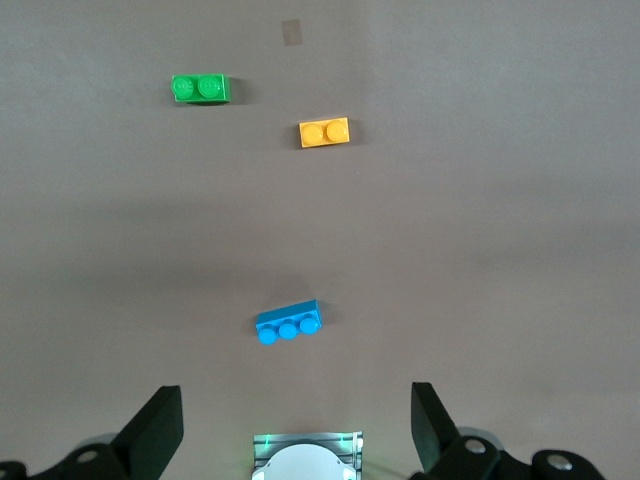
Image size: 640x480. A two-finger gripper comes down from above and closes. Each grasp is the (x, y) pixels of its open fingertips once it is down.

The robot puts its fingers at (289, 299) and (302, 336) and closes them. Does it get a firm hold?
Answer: Yes

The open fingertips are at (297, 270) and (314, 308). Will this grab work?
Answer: No

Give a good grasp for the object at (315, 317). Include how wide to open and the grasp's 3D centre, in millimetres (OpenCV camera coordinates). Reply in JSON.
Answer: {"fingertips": [[275, 301], [296, 339]], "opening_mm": 73, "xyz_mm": [-56, 118, 598]}

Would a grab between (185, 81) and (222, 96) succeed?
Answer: No

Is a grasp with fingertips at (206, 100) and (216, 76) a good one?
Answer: No

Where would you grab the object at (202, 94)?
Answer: [[201, 68], [206, 109]]

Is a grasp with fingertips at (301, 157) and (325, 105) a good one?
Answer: Yes

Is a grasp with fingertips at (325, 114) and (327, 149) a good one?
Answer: Yes

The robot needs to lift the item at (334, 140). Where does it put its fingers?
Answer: [[321, 112], [325, 151]]

